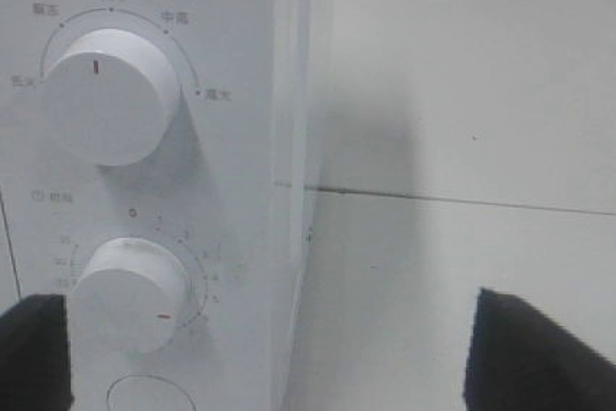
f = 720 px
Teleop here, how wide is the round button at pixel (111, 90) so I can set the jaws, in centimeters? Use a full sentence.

The round button at pixel (111, 90) has a width of 4 cm.

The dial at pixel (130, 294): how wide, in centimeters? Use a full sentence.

From the image, the width of the dial at pixel (130, 294) is estimated at 3 cm.

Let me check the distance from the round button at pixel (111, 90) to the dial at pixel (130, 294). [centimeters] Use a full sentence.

The distance separating the round button at pixel (111, 90) and the dial at pixel (130, 294) is roughly 7 cm.

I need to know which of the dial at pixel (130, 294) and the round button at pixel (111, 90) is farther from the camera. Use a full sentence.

Out of the dial at pixel (130, 294) and the round button at pixel (111, 90), the one further from the camera is the dial.

